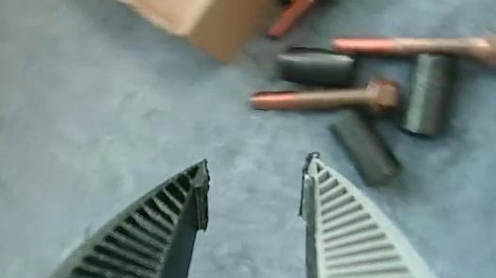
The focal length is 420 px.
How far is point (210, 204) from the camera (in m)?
0.232
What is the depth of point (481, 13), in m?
0.189
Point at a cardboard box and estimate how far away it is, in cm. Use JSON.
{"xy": [215, 13], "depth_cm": 20.7}
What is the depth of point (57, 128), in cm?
30.2
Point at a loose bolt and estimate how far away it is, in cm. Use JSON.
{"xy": [323, 99], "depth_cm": 20.4}
